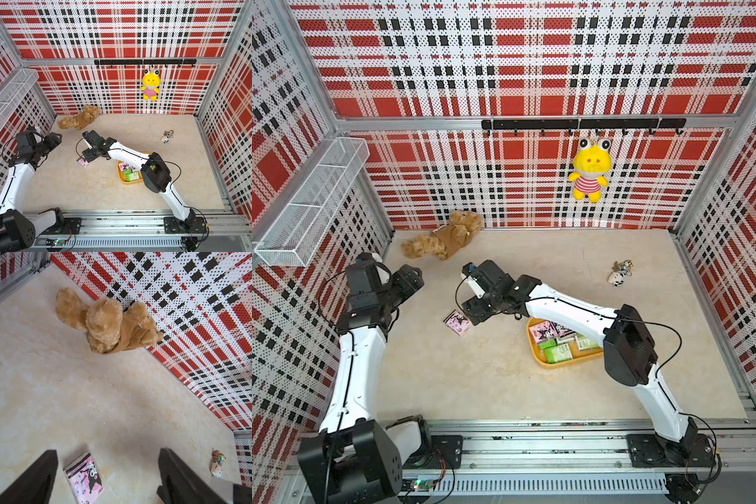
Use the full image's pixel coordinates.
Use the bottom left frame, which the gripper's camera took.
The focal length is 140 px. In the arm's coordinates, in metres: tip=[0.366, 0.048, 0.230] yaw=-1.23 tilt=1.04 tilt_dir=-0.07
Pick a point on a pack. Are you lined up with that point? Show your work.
Pack: pixel (85, 479)
Where the gripper would land if it went straight down: (39, 451)
Gap right in the image ≈ 0.083 m
Gap up in the image ≈ -0.044 m
Image right, in the arm's axes = (cos(yaw), sin(yaw)) = (cos(-1.23), sin(-1.23)) = (0.334, -0.942)
Image up, in the arm's axes = (-sin(yaw), cos(yaw)) = (0.942, 0.334)
Move = gap right · image right + gap up · image up = 0.083 · (0.334, -0.942) + (-0.044) · (0.942, 0.334) = (-0.014, -0.093) m
Target = tip + move = (0.366, 0.048) + (-0.014, -0.093) = (0.352, -0.045) m
Length of the move = √((-0.014)² + (-0.093)²) = 0.094 m
Lined up (within 0.02 m)? 0.094 ≥ 0.02, so no
